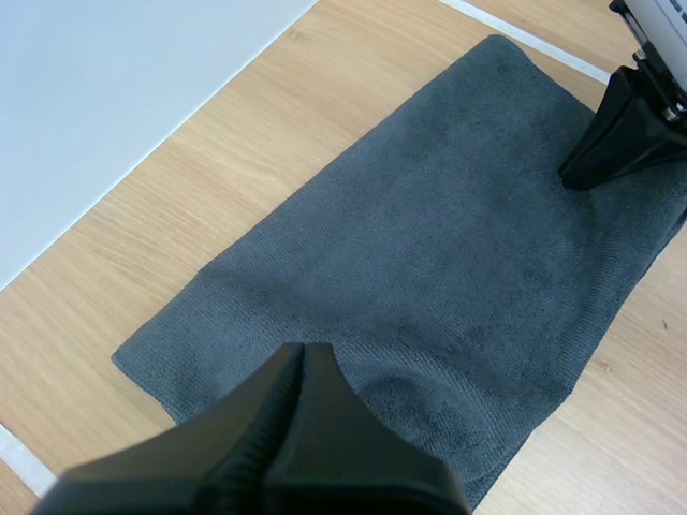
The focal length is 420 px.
1. Of the spot at pixel x=603, y=50 and the spot at pixel x=466, y=237, which lies nearer to the camera? Use a full sentence.
In this photo, of the spot at pixel x=603, y=50 and the spot at pixel x=466, y=237, the one closer to the camera is the spot at pixel x=466, y=237.
2. How much distance separates the camera from the spot at pixel x=522, y=259? Use a full sentence.
The depth of the spot at pixel x=522, y=259 is 26.4 cm.
3. I want to know how far the spot at pixel x=473, y=133 is from the camera. Use a full sentence.
By my estimate, the spot at pixel x=473, y=133 is 29.9 cm from the camera.
4. Compare the spot at pixel x=32, y=152 with the spot at pixel x=667, y=328: which one is closer to the camera? Use a full sentence.
The spot at pixel x=32, y=152 and the spot at pixel x=667, y=328 differ in depth, and the closer of them is the spot at pixel x=667, y=328.
5. I want to know how far the spot at pixel x=268, y=74 is from the camera. Use a full sentence.
The camera is separated from the spot at pixel x=268, y=74 by 32.3 cm.
6. I need the actual distance from the spot at pixel x=32, y=152 to the spot at pixel x=473, y=133, not the on-screen one. Use a full sentence.
Taking depth into account, the spot at pixel x=32, y=152 and the spot at pixel x=473, y=133 are 31.6 cm apart.
